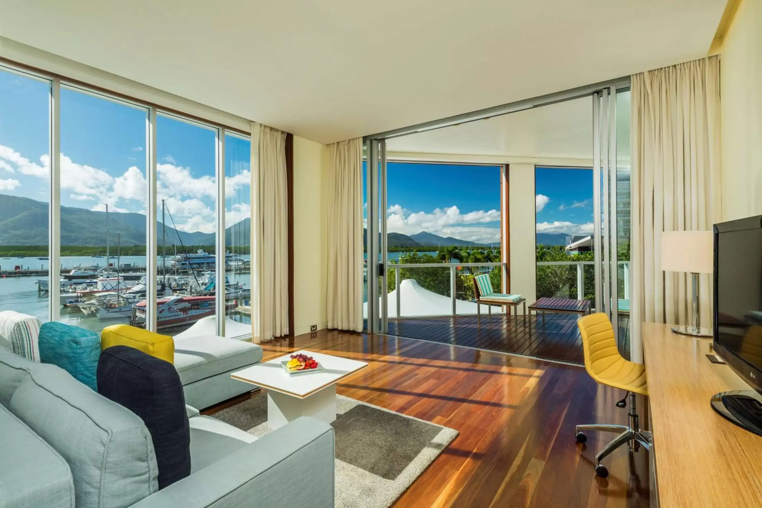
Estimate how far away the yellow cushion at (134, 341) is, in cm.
172.4
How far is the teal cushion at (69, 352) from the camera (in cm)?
148.5
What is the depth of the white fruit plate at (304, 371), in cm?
237.1
